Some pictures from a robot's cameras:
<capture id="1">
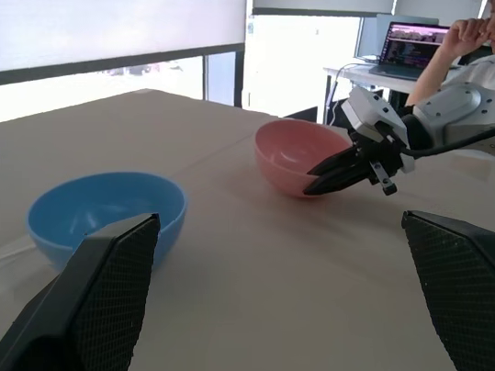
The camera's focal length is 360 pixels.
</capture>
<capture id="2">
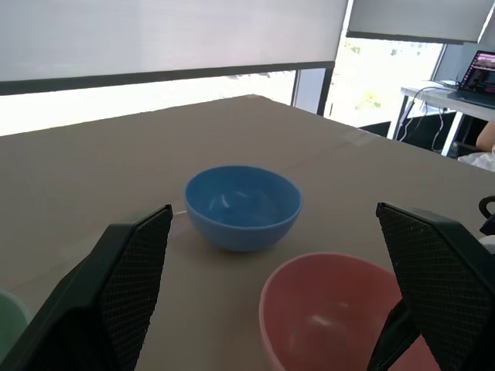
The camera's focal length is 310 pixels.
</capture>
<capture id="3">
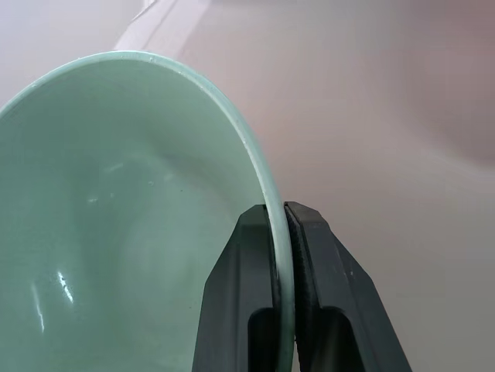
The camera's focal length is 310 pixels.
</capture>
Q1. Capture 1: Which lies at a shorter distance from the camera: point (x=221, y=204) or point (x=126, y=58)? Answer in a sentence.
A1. Between point (x=221, y=204) and point (x=126, y=58), the one that comes first in depth is point (x=221, y=204).

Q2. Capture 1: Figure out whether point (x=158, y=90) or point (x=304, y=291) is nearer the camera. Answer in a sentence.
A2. Point (x=304, y=291) and point (x=158, y=90) differ in depth, and the closer of them is point (x=304, y=291).

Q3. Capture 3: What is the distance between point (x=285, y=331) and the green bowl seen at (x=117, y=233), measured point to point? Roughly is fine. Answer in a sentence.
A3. Point (x=285, y=331) and the green bowl seen at (x=117, y=233) are 10cm apart.

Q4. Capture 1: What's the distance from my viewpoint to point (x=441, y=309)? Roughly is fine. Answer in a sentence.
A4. The z-distance from the camera to point (x=441, y=309) is 8cm.

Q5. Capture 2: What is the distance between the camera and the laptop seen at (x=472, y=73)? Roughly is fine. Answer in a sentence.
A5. Relative to the camera, the laptop seen at (x=472, y=73) sits at a depth of 138cm.

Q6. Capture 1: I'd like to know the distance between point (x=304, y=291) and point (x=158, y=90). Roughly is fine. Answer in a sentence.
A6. Between point (x=304, y=291) and point (x=158, y=90), the distance is 77cm.

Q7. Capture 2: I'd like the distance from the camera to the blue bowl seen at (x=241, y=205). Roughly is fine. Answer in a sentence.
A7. In camera coordinates, the blue bowl seen at (x=241, y=205) has a depth of 41cm.

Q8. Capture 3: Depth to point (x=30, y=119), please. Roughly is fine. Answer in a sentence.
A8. Seen from the camera, point (x=30, y=119) lies at a depth of 11cm.

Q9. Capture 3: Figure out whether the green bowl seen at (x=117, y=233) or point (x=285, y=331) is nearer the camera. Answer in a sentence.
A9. Looking at point (x=285, y=331) and the green bowl seen at (x=117, y=233), the camera sits closer to point (x=285, y=331).

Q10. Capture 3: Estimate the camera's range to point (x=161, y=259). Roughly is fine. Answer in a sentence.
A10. Looking through the camera, point (x=161, y=259) is about 13cm away.

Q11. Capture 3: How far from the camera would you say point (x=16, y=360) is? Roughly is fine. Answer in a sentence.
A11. The image puts point (x=16, y=360) at a depth of 13cm.

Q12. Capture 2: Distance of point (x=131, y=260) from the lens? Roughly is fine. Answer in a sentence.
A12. Point (x=131, y=260) is at a depth of 7cm.

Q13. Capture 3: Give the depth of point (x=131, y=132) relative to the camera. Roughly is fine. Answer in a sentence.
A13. From where the picture was taken, point (x=131, y=132) is about 12cm away.

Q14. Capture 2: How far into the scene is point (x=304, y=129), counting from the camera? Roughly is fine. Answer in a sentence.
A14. Along the camera's viewing axis, point (x=304, y=129) is 73cm out.

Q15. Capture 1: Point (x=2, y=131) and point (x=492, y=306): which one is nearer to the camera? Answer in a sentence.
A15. For point (x=2, y=131) versus point (x=492, y=306), closer to the camera is point (x=492, y=306).

